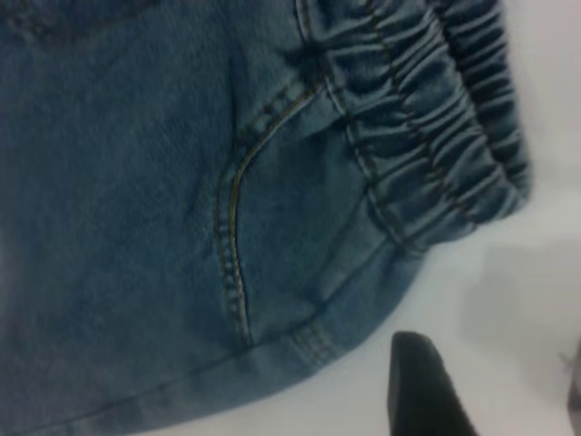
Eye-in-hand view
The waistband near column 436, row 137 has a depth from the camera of 19.2 centimeters.
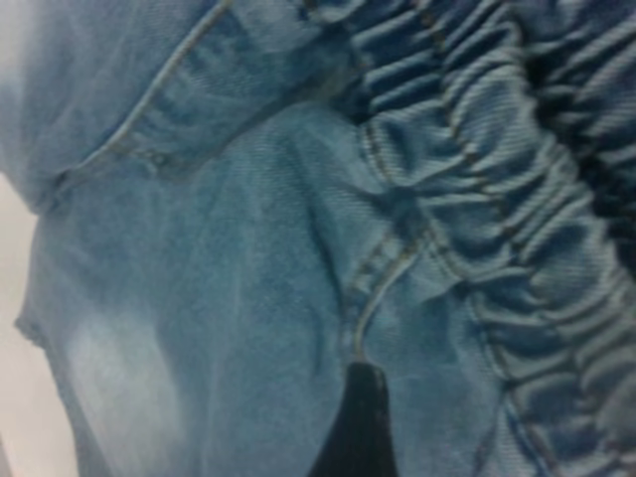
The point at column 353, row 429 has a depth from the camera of 9.7 centimeters.
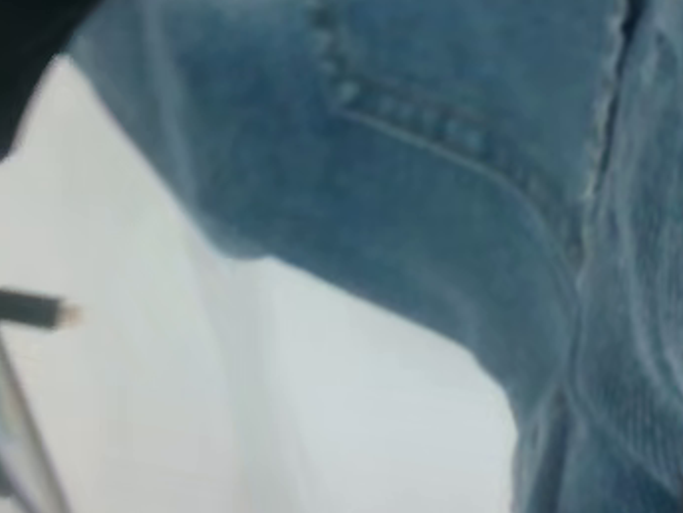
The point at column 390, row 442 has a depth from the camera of 39.6 centimeters.
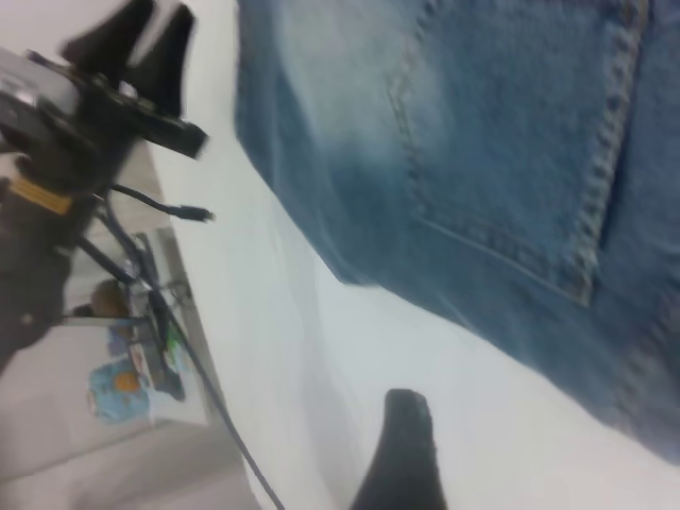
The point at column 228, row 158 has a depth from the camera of 64.2 centimeters.
